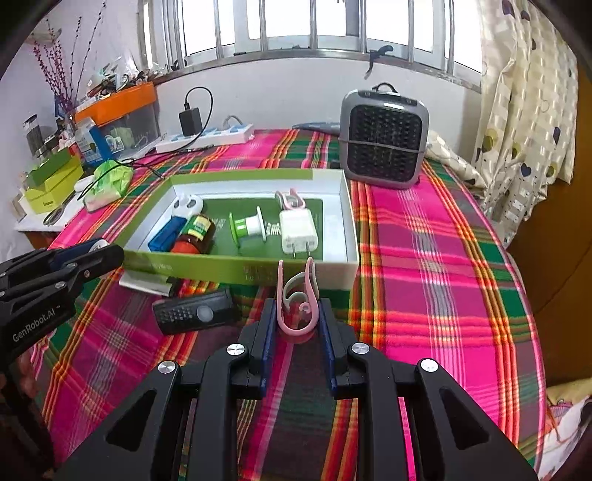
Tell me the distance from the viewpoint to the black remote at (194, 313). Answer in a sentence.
It's about 14.9 cm away.

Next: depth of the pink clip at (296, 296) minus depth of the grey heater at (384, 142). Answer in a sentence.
I'd say -12.8 cm.

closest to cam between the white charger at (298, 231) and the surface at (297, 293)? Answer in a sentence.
The surface at (297, 293) is closer.

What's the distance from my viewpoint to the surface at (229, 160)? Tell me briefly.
Maybe 37.0 cm.

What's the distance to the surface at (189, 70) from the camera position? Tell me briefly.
48.9 cm, roughly.

